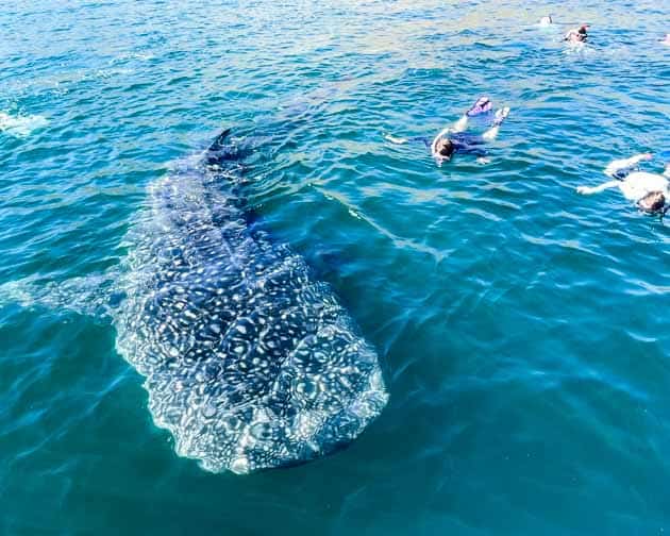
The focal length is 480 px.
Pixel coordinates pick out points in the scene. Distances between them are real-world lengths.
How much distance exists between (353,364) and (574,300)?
4.49m

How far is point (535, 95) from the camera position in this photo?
60.5 feet

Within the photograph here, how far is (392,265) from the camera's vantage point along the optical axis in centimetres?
1002

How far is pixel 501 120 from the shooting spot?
15945 millimetres

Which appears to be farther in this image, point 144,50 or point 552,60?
point 144,50

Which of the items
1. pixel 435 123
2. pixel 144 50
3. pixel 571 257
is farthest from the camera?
pixel 144 50

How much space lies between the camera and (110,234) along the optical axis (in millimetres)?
11555

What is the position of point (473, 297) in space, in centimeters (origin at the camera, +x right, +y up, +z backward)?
(259, -55, -903)

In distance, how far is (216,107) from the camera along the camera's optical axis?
61.5ft

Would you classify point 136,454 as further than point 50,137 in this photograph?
No

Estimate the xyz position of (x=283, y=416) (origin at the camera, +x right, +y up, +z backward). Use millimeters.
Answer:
(-689, -1981, -6465)

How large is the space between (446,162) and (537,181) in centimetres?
255

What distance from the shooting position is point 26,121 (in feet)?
58.4

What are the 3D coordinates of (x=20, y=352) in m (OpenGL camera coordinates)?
(-5.34, -1.44, -8.23)

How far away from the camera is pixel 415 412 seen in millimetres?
6848

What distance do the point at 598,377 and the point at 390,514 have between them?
395 cm

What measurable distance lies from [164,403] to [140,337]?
149 centimetres

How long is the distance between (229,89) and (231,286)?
47.7ft

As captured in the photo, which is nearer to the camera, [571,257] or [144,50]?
[571,257]

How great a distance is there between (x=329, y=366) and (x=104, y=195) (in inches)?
367

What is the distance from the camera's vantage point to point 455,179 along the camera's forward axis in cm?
1317

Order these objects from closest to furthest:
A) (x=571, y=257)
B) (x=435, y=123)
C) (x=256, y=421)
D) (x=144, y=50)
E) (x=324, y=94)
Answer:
(x=256, y=421) < (x=571, y=257) < (x=435, y=123) < (x=324, y=94) < (x=144, y=50)

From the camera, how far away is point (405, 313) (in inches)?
342
